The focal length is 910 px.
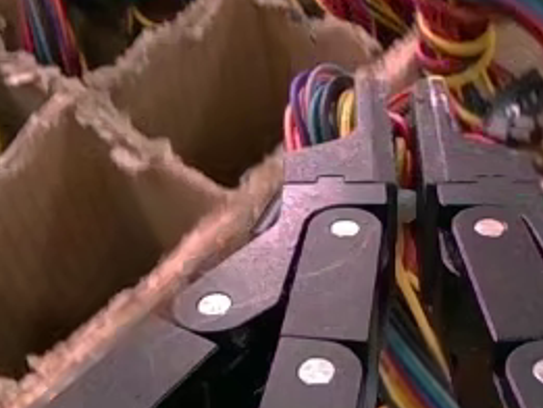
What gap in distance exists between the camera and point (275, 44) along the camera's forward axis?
39.5 cm

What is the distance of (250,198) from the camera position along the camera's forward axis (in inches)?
11.93

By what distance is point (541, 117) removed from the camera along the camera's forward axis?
0.320m

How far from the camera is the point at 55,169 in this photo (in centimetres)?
35.3

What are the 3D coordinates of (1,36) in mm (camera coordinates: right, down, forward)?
(-113, -71, 386)

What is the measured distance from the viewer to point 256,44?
1.314 feet

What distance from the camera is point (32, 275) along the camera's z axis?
37.3 cm

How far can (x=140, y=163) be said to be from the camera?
1.089 ft

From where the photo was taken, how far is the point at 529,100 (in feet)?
1.048

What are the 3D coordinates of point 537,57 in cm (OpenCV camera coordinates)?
(9.7, -5.4, 32.2)

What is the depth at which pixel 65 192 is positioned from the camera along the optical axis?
36.3 centimetres

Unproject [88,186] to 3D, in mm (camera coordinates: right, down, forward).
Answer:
(-72, -8, 369)
